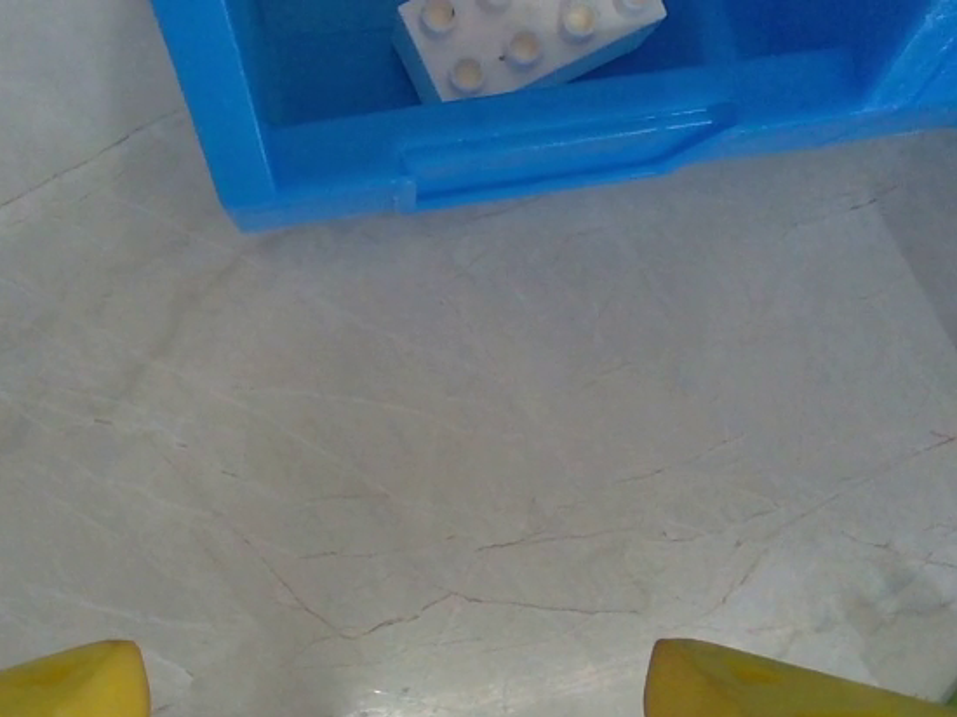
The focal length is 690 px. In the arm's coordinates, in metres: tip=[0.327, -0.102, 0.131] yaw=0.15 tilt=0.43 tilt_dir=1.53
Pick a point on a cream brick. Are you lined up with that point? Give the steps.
Cream brick: pixel (521, 44)
Where the gripper would land: (361, 525)
Gap right in the image ≈ 0.040 m
Gap up in the image ≈ 0.129 m
Image right, in the arm's axes = (cos(yaw), sin(yaw)) = (cos(0.15), sin(0.15)) = (0.989, 0.149)
Image up, in the arm's axes = (-sin(yaw), cos(yaw)) = (-0.149, 0.989)
Move = gap right * image right + gap up * image up = 0.040 * (0.989, 0.149) + 0.129 * (-0.149, 0.989) = (0.020, 0.134) m
Target = tip + move = (0.327, -0.102) + (0.020, 0.134) = (0.347, 0.032) m
Length of the move = sqrt(0.020^2 + 0.134^2) = 0.135 m
Lined up (within 0.02 m)? 0.135 >= 0.02, so no
